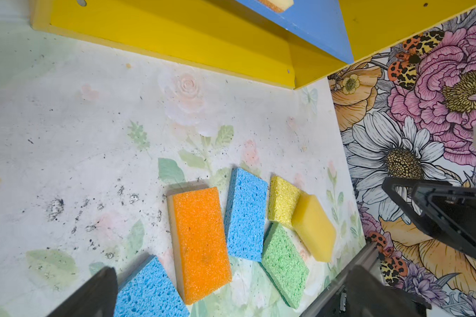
- Suppose the picture is spun 180°: on which side of the orange rectangular sponge near 196,219 does the green sponge near 282,262 land, left or right?
(A) right (B) left
- B
- If a robot used the orange rectangular sponge near 196,219's position as its estimate of where the green sponge near 282,262 is, which way would that estimate be off in the image, right or left?
(A) right (B) left
- B
